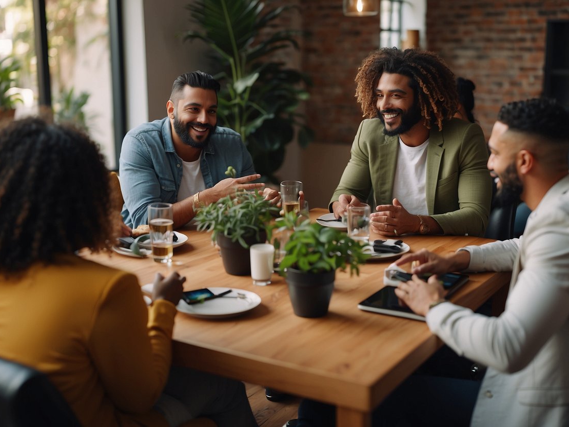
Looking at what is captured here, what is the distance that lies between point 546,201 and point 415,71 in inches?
53.8

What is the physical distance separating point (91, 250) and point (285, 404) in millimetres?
1446

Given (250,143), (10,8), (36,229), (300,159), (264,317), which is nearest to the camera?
(36,229)

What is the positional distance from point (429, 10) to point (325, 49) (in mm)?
2051

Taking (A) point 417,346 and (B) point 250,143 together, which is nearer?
(A) point 417,346

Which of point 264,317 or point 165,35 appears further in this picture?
point 165,35

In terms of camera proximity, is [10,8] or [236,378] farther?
[10,8]

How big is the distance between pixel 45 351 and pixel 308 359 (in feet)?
1.55

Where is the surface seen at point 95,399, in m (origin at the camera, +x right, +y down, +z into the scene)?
(-0.35, 0.35, 1.21)

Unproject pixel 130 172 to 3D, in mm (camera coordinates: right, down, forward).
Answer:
(-592, -159, 2475)

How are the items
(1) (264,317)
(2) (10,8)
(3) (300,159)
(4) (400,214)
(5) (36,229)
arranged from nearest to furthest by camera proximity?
(5) (36,229) < (1) (264,317) < (4) (400,214) < (2) (10,8) < (3) (300,159)

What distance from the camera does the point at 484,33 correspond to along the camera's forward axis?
6.90 meters

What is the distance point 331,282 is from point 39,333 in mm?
620

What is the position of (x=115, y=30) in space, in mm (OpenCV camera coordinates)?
(-1107, -1200, 4210)

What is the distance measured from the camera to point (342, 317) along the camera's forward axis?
1461 mm

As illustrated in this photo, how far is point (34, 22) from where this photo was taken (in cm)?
381

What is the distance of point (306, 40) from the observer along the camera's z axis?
5667 mm

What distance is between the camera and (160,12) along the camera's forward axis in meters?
4.25

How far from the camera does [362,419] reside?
3.79ft

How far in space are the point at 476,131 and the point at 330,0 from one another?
11.0 feet

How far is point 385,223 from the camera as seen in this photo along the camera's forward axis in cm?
219

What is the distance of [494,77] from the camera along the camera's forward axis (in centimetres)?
689

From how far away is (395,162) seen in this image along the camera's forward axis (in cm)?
265
